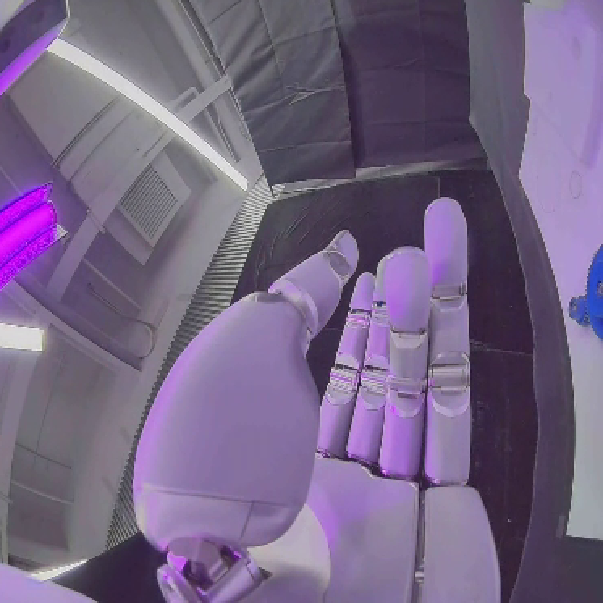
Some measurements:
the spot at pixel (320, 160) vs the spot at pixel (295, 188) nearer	spot at pixel (320, 160)
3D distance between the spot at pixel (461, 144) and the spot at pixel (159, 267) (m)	2.238
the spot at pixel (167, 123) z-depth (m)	1.129
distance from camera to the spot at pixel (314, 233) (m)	1.190
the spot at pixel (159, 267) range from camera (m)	1.701
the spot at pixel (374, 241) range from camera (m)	1.015
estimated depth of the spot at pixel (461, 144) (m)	0.841
